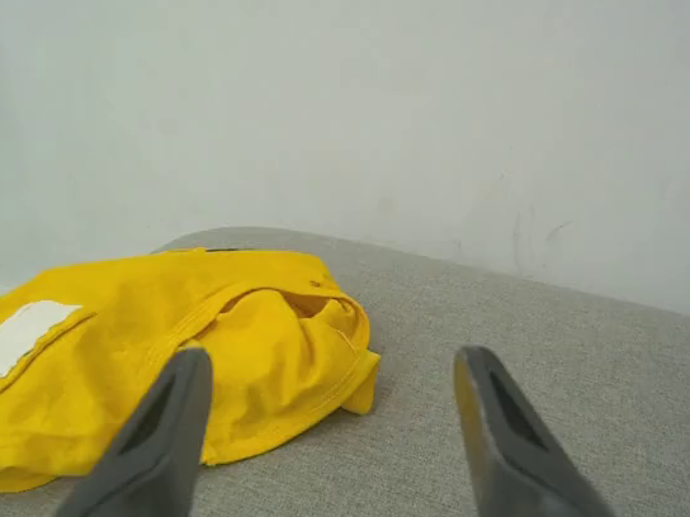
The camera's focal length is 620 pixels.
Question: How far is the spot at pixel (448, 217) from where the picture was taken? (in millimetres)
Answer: approx. 647 mm

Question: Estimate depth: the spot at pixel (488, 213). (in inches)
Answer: approx. 25 in

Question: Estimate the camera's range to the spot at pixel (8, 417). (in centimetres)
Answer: approx. 28 cm

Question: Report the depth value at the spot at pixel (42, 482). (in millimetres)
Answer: approx. 288 mm

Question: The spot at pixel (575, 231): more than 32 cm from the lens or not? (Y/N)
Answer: Y

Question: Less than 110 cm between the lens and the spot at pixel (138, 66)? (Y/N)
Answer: Y

